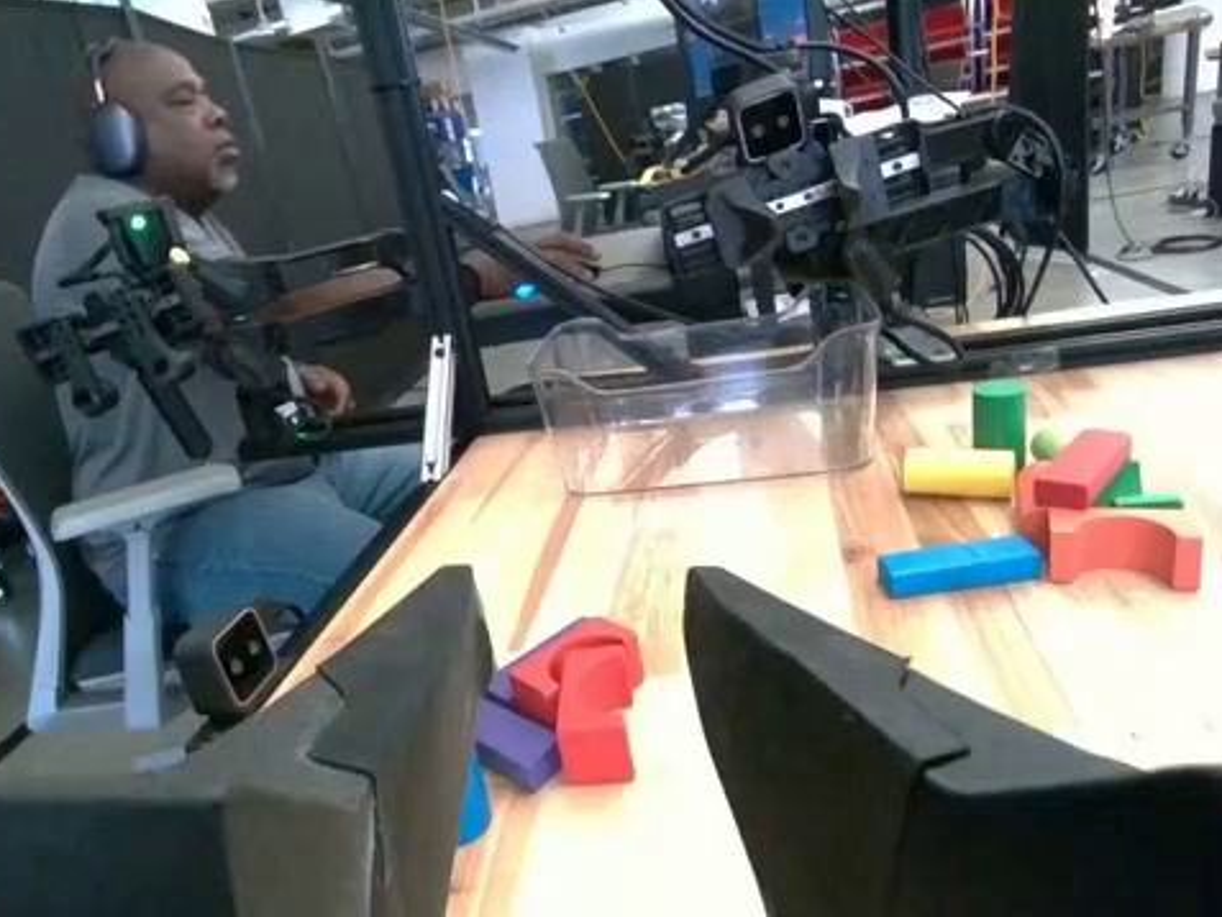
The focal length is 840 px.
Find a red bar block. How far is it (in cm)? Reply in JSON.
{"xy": [1090, 464], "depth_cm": 44.1}
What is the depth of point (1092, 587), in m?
0.414
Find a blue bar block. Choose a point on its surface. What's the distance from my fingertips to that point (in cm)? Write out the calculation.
Where the fingertips would meet: at (595, 606), depth ≈ 10.9 cm
Blue bar block: at (956, 567), depth ≈ 43.3 cm
Ahead = object depth − fingertip depth = 43.3 − 10.9 = 32.4 cm
Right of the fingertips ≈ 22.0 cm
Down from the fingertips ≈ 3.6 cm
Total distance = √(ahead² + right² + down²) = √(32.4² + 22.0² + 3.6²) = 39.3 cm
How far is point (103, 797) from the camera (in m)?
0.035
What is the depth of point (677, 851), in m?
0.318
